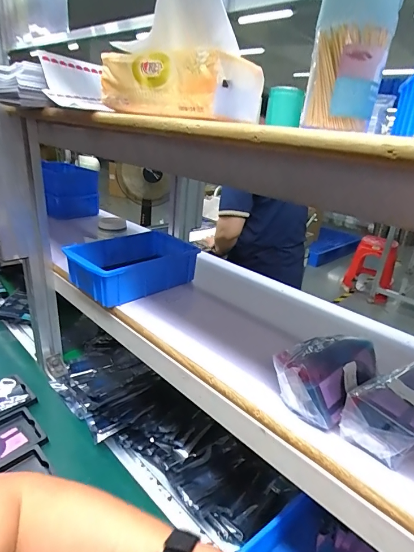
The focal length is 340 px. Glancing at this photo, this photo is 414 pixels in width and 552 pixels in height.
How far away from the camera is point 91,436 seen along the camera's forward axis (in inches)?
21.87

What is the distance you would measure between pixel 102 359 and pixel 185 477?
0.332m

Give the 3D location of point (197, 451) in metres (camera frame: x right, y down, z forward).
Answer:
(-0.015, 0.275, 0.534)

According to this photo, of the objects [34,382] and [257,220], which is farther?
[257,220]

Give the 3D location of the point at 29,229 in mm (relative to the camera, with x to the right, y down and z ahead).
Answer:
(-335, -87, 657)

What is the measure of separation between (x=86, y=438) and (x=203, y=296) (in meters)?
0.296

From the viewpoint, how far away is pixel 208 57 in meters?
0.279

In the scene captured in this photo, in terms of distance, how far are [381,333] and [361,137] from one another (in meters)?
0.412

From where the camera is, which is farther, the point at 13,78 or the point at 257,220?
the point at 257,220

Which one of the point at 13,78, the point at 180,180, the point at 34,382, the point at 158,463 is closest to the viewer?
the point at 13,78

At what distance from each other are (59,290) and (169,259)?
0.248 m

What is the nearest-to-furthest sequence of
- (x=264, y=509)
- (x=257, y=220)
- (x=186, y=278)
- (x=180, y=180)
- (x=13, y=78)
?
(x=13, y=78), (x=264, y=509), (x=186, y=278), (x=180, y=180), (x=257, y=220)

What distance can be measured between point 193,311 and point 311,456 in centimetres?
29.9

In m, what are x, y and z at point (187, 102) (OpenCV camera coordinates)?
(-0.016, -0.144, 0.290)

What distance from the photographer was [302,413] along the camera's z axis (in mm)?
341

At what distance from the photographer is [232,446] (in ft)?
1.747

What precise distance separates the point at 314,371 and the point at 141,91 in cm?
30.5

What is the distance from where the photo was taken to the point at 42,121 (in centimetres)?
44.9

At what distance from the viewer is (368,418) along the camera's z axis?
0.301 meters

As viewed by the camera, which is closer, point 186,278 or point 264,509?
point 264,509

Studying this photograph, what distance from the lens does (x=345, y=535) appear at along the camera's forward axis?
438mm

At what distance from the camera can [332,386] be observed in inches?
13.25

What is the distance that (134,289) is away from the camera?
538 millimetres
